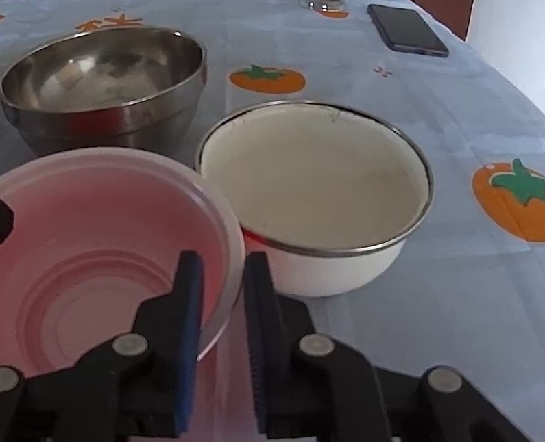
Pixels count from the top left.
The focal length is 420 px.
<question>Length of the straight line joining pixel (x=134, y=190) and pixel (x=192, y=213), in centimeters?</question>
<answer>Somewhere around 3.0 cm.</answer>
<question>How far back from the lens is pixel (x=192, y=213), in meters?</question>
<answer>It's roughly 0.154 m from the lens.</answer>
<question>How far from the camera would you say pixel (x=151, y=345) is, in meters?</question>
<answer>It's roughly 0.082 m from the lens.</answer>
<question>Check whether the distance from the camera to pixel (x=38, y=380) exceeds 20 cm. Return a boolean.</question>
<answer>False</answer>
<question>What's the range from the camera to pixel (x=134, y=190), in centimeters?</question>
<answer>The camera is 16.5 cm from pixel (x=134, y=190).</answer>
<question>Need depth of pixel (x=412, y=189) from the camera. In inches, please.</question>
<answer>It's about 7.2 in away.</answer>
